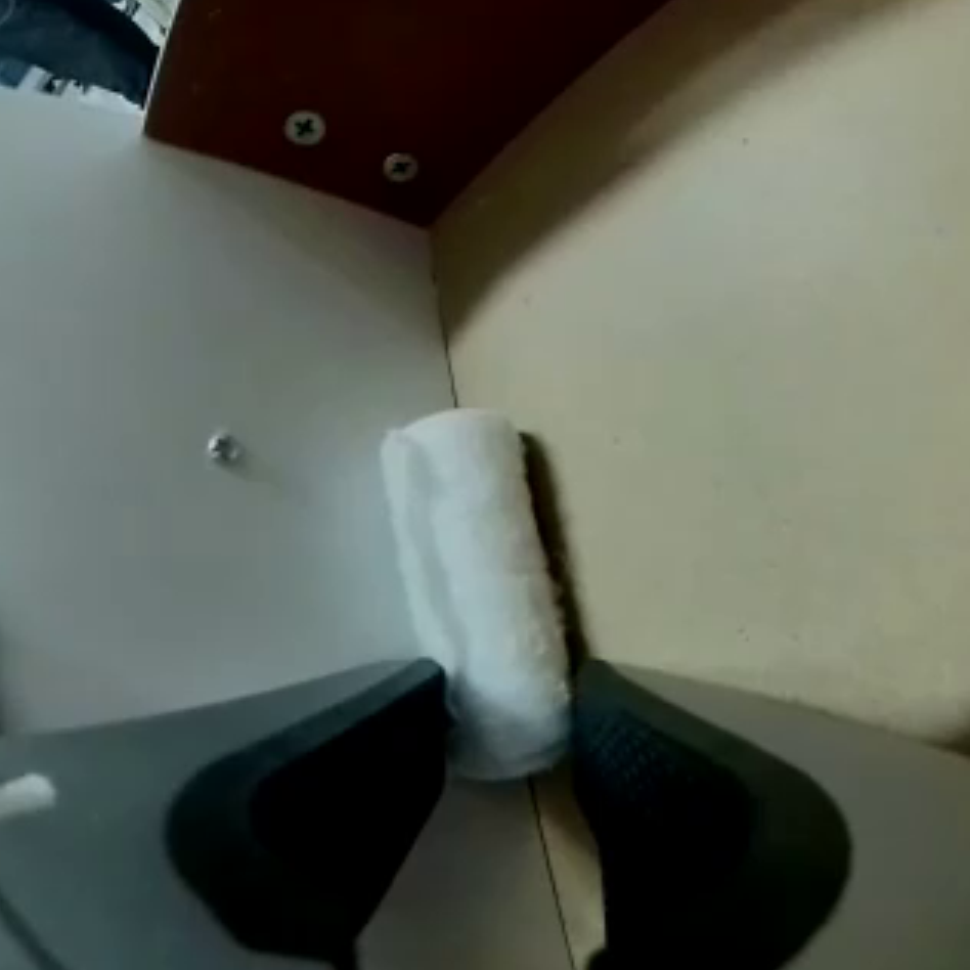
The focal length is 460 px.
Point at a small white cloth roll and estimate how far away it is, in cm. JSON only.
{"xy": [458, 486], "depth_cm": 10.5}
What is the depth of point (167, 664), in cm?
7.3
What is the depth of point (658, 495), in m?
0.09
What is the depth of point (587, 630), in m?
0.11
